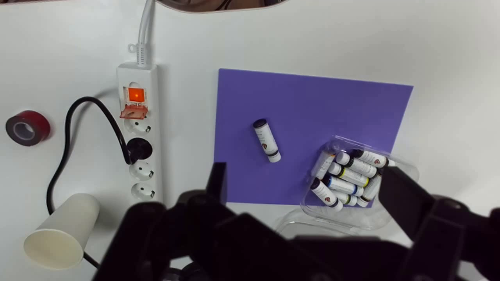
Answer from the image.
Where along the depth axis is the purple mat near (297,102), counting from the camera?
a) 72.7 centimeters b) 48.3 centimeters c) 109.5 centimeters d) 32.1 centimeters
b) 48.3 centimeters

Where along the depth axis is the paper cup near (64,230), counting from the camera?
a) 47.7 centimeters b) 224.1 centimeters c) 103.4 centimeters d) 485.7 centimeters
a) 47.7 centimeters

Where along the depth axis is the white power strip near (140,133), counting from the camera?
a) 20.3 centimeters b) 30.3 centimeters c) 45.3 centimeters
c) 45.3 centimeters

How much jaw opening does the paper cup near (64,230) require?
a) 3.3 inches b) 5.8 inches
a) 3.3 inches

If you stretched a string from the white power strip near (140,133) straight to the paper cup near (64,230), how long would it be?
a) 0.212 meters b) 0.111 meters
a) 0.212 meters

